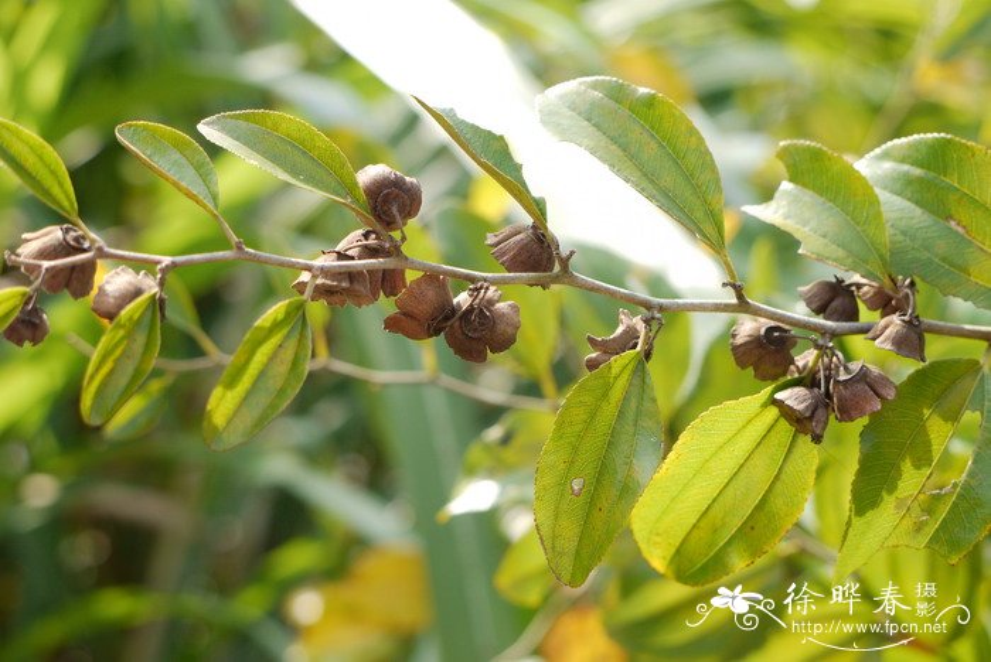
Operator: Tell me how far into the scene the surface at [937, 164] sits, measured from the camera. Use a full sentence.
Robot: The surface at [937, 164] lies at roughly 35.9 cm from the camera.
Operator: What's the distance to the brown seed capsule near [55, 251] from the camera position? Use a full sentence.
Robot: In camera coordinates, the brown seed capsule near [55, 251] has a depth of 34.7 cm.
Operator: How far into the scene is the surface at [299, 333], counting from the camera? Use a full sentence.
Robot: The surface at [299, 333] has a depth from the camera of 35.4 cm.
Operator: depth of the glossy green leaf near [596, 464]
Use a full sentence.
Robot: The depth of the glossy green leaf near [596, 464] is 34.0 cm.
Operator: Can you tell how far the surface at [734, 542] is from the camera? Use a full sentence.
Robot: In this image, the depth of the surface at [734, 542] is roughly 35.3 cm.
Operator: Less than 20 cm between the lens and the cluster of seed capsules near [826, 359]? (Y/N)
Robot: N
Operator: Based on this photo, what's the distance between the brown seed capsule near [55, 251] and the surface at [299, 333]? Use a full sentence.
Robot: As the crow flies, the brown seed capsule near [55, 251] to the surface at [299, 333] is 4.9 cm.
